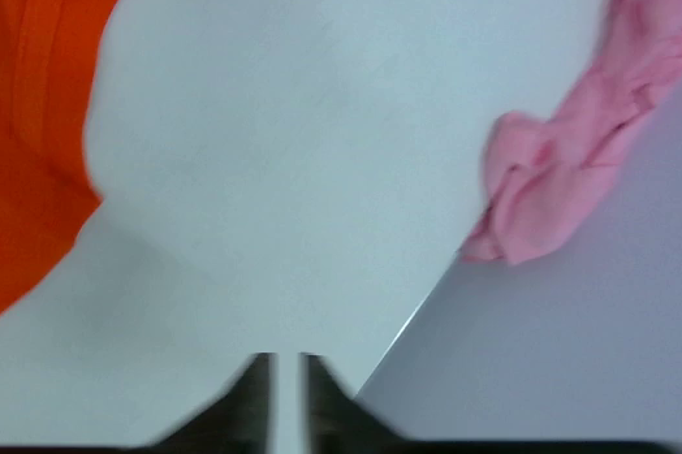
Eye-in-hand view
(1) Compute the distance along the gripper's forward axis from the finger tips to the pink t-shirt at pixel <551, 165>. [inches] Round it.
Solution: 9 in forward.
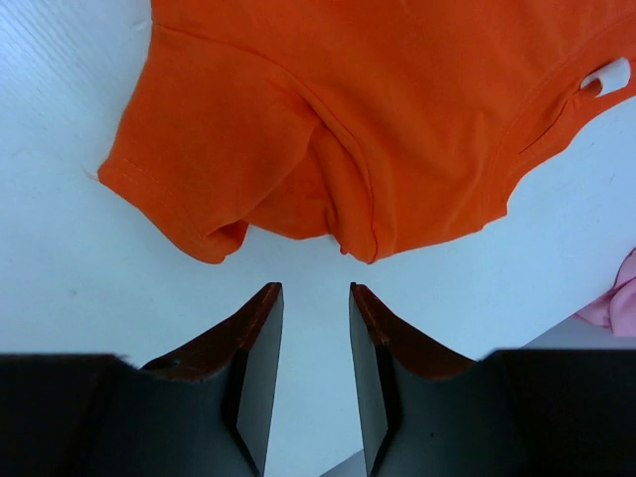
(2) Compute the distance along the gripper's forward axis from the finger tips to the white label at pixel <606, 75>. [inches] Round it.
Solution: 7 in forward.
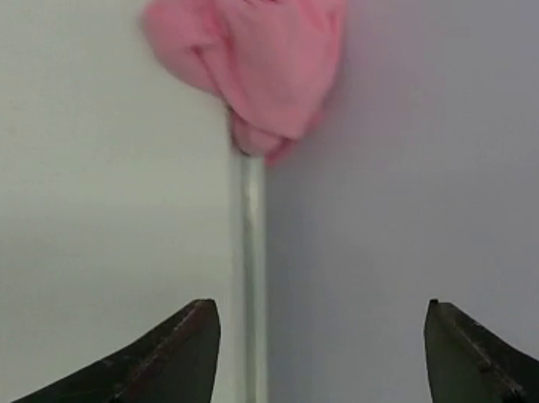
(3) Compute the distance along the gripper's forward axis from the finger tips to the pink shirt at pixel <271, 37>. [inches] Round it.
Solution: 9 in forward.
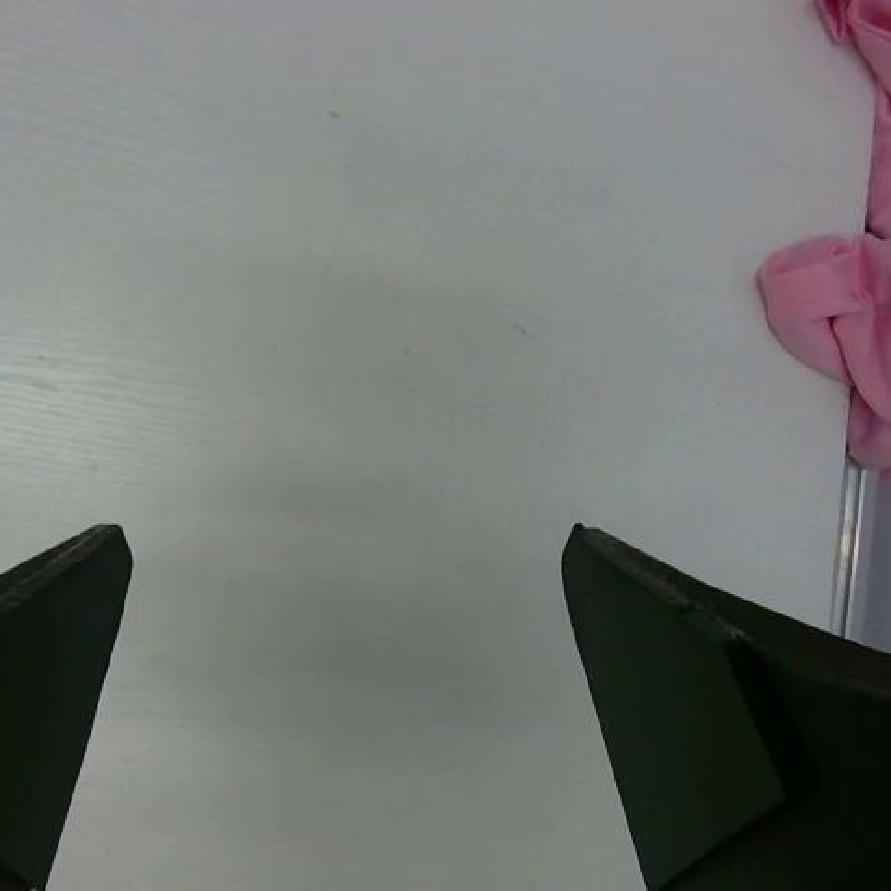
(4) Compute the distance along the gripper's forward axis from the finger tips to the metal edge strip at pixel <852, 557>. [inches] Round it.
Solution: 4 in forward.
